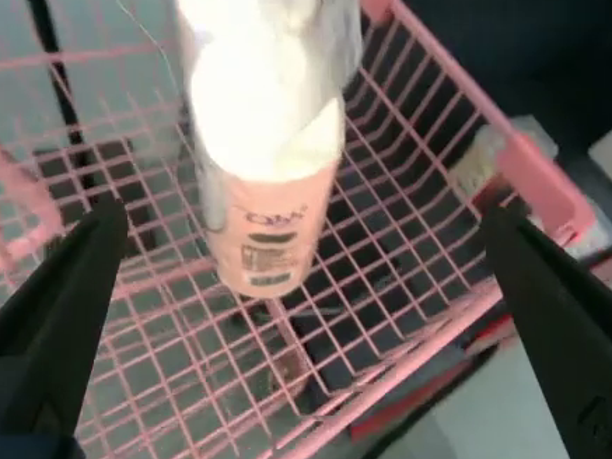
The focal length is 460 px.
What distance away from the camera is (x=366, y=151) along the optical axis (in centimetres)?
58.9

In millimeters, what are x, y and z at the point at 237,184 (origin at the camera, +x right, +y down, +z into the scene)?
(-31, -21, 206)

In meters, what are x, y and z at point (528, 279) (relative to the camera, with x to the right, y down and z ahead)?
(0.050, 0.011, 0.106)

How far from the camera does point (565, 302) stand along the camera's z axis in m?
0.09

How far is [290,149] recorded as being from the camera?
20.2 cm

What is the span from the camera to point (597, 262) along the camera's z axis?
0.59m

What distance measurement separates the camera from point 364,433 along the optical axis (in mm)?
797

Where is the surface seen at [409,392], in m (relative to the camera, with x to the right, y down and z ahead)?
(0.185, 0.294, 0.830)

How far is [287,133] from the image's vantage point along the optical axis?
0.20 m

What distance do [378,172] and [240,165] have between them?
399 millimetres

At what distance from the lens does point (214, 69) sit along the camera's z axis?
8.00 inches

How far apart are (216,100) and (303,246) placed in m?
0.11

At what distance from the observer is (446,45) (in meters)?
0.57

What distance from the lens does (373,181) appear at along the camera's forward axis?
1.799ft

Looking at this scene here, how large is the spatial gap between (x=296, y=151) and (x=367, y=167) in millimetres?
388
